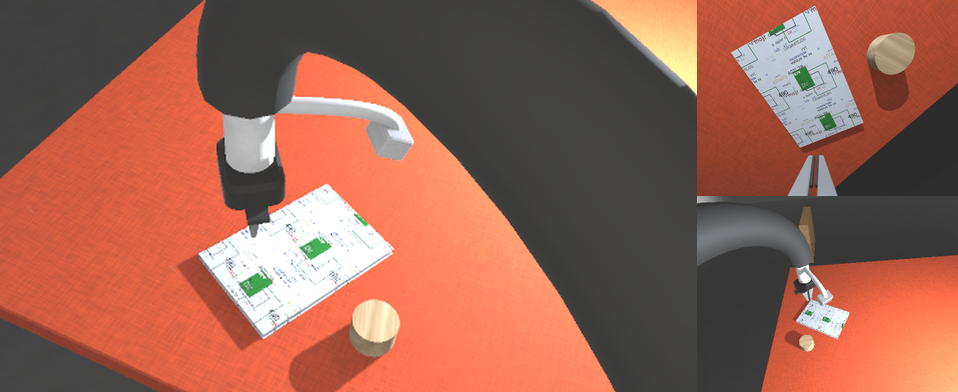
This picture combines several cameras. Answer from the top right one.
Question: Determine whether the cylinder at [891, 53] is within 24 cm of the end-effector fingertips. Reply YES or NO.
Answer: YES

